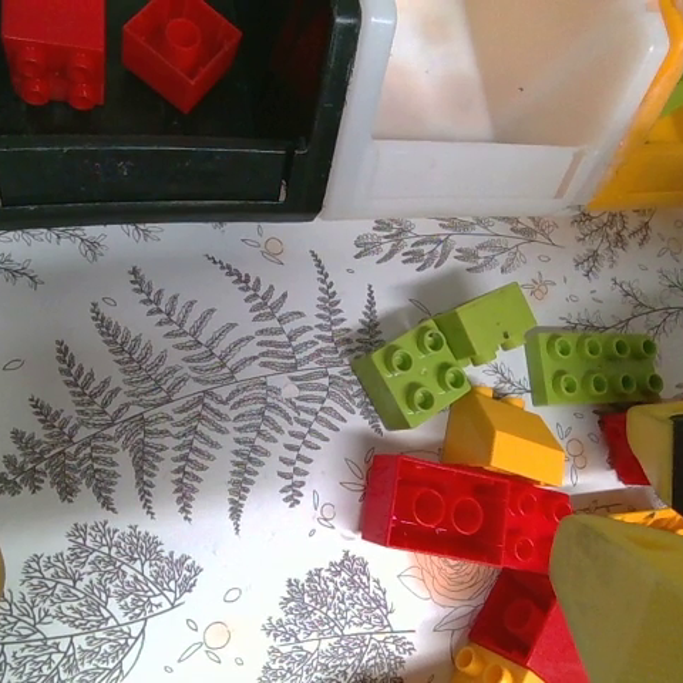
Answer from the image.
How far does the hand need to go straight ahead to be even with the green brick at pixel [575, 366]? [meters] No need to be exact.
0.14
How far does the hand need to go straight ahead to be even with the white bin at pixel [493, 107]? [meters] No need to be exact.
0.22
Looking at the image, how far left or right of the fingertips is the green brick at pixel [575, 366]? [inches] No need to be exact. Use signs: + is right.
5
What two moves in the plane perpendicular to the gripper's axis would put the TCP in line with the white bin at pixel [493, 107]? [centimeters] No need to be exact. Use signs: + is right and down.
11, -6
